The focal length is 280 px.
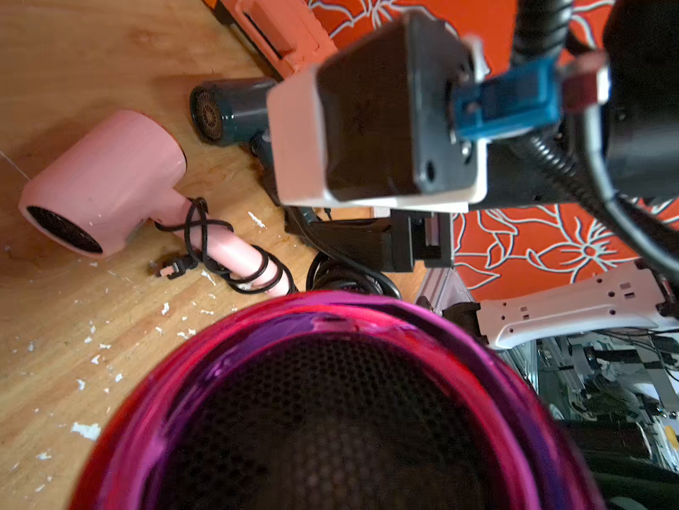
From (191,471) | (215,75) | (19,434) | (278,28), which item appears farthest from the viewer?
(278,28)

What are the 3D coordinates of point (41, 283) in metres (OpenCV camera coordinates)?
(-0.242, 0.021, 0.224)

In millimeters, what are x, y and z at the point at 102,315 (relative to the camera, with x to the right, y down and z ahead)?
(-208, 50, 245)

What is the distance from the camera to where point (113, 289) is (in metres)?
0.257

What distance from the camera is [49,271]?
23.0cm

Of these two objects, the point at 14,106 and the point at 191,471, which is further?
the point at 14,106

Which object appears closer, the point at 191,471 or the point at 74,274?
the point at 191,471

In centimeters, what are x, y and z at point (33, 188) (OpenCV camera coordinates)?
(-22.4, -4.6, 20.0)

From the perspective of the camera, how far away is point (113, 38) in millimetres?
324

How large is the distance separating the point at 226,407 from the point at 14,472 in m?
0.254

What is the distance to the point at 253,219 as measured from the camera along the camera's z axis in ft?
1.269

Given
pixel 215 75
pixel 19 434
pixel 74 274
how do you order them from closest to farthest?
pixel 19 434 < pixel 74 274 < pixel 215 75

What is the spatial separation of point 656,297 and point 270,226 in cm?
46.2

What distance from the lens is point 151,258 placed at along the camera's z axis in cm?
28.5

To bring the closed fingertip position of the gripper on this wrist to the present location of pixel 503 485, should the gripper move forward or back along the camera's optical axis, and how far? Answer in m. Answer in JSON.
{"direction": "back", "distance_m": 0.039}

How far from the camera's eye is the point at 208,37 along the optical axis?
1.407 feet

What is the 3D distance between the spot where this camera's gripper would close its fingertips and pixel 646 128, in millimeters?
158

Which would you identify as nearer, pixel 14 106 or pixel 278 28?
pixel 14 106

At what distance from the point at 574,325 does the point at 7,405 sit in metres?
0.569

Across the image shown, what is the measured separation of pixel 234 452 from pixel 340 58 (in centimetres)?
8.2

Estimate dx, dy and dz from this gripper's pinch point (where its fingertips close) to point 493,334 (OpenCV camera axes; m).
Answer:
(0.237, 0.065, 0.350)

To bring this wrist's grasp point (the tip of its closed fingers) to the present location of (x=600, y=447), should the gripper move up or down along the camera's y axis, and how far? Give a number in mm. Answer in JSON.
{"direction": "down", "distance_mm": 351}

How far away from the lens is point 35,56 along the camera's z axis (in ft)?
0.870

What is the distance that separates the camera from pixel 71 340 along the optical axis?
22.7 centimetres

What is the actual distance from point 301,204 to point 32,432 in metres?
0.273

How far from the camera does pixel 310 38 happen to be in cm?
52.8

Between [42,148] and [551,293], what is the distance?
1.980 ft
